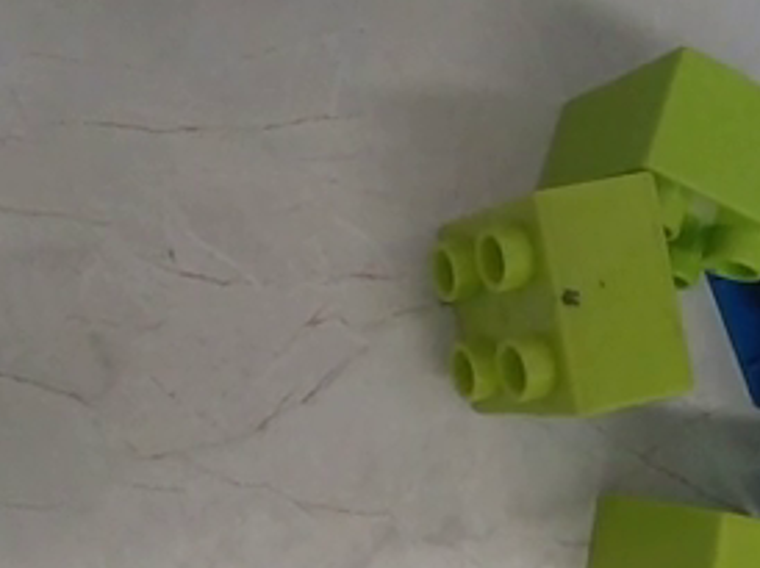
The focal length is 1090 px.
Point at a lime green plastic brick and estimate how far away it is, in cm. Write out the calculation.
Location: (556, 278)
Endpoints: (537, 195), (579, 413)
Size in pixels = √((579 − 537)² + (413 − 195)²) = 222 px
Real size ≈ 3.0 cm
Distance from the camera = focal length × real size ÷ size in pixels = 1090 × 3.0 ÷ 222 = 14.7 cm
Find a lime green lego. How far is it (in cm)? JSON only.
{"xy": [747, 164], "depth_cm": 15.6}
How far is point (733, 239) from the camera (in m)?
0.160
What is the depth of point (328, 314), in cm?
17.3
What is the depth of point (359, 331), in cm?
17.4
